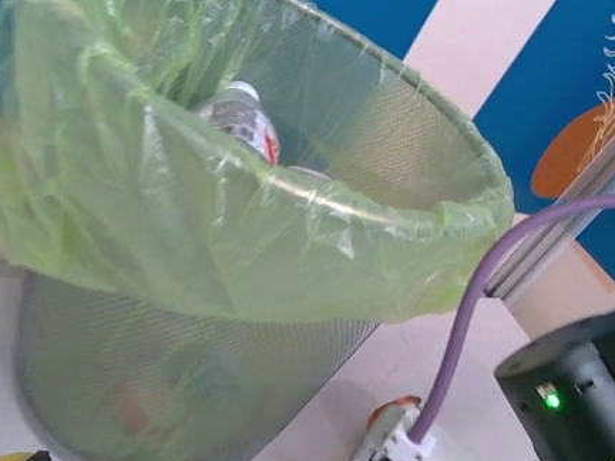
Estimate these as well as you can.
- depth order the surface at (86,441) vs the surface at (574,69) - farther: The surface at (574,69)
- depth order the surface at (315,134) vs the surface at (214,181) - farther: The surface at (315,134)
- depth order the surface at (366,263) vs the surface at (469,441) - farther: The surface at (469,441)
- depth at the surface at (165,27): 366 millimetres
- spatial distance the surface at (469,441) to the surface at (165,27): 469 millimetres
